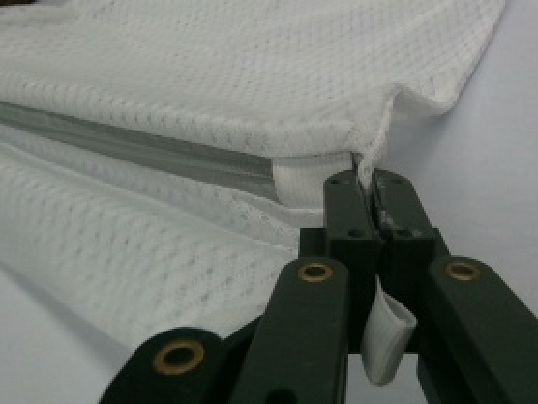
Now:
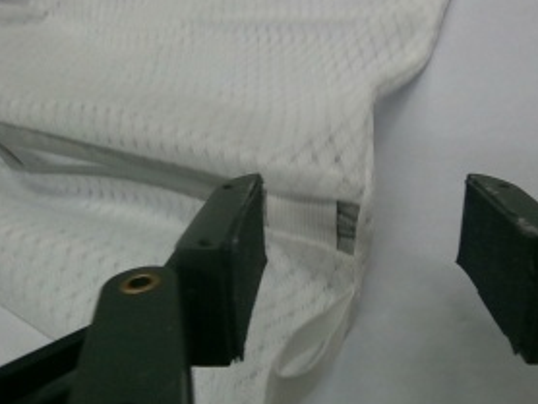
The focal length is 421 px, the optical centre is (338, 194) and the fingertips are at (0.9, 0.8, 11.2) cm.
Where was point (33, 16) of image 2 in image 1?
[70, 17]
